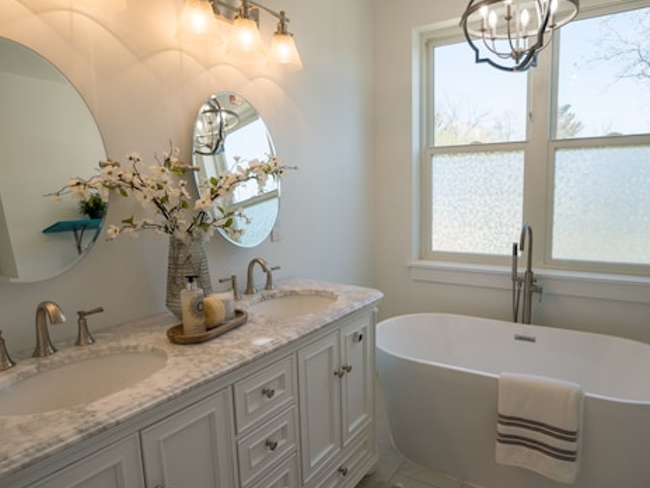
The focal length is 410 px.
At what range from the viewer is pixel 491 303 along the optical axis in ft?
8.78

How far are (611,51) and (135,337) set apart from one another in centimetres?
286

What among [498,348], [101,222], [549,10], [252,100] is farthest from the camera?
[498,348]

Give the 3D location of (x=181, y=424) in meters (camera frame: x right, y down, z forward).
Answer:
(-0.38, 0.48, 1.11)

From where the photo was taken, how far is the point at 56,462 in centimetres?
88

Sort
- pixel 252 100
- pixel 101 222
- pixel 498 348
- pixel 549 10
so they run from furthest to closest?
pixel 498 348, pixel 252 100, pixel 101 222, pixel 549 10

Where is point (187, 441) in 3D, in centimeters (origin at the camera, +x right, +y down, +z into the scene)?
(-37, 54, 114)

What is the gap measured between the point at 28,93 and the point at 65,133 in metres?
0.14

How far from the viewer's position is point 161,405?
1055 millimetres

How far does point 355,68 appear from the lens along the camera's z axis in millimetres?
2753

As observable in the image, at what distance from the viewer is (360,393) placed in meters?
1.88

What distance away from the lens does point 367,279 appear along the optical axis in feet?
10.00

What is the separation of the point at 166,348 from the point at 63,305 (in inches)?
15.4

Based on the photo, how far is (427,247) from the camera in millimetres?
3032

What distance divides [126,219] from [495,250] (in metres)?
2.26

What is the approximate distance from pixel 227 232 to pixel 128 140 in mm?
495

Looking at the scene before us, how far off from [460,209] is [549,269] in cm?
72

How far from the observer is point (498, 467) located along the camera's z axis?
184 cm

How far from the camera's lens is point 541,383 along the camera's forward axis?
5.31 ft

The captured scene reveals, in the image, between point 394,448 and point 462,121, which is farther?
point 462,121

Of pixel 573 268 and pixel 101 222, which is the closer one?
pixel 101 222

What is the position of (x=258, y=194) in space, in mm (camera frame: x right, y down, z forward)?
(-323, -246, 2074)

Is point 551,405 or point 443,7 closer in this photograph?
point 551,405
